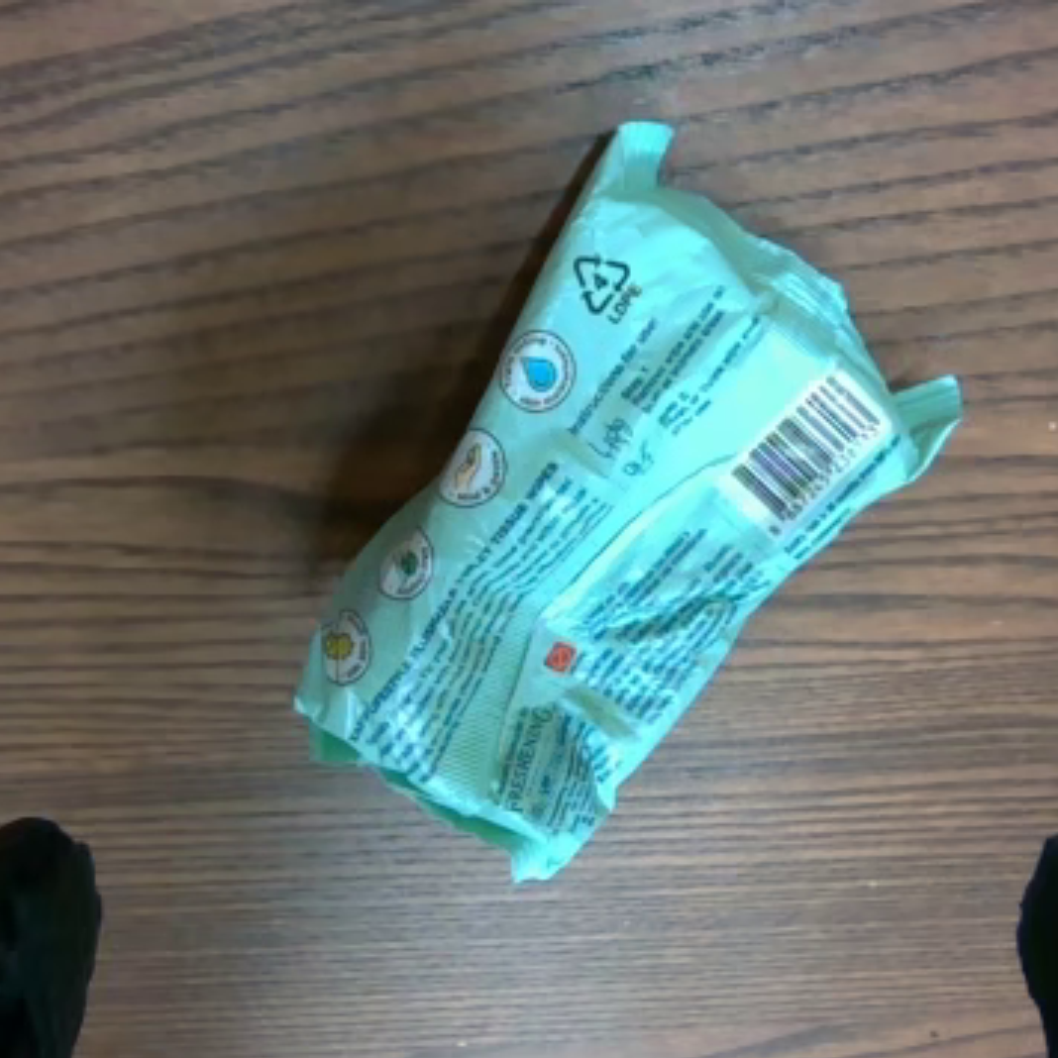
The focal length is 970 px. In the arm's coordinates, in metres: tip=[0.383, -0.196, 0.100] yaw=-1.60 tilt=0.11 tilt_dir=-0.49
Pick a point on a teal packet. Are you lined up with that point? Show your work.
Teal packet: at (687, 435)
Where the gripper would land: (523, 585)
Offset right in the image ≈ 0.027 m
Offset up in the image ≈ 0.025 m
Image right, in the arm's axes = (cos(yaw), sin(yaw)) = (cos(-1.60), sin(-1.60)) = (-0.029, -1.000)
Image up, in the arm's axes = (-sin(yaw), cos(yaw)) = (1.000, -0.029)
Move = offset right * image right + offset up * image up = 0.027 * (-0.029, -1.000) + 0.025 * (1.000, -0.029) = (0.024, -0.028) m
New position = tip + move = (0.383, -0.196) + (0.024, -0.028) = (0.407, -0.224) m
Length of the move = sqrt(0.024^2 + (-0.028)^2) = 0.037 m
Lined up (within 0.02 m)? 0.037 >= 0.02, so no
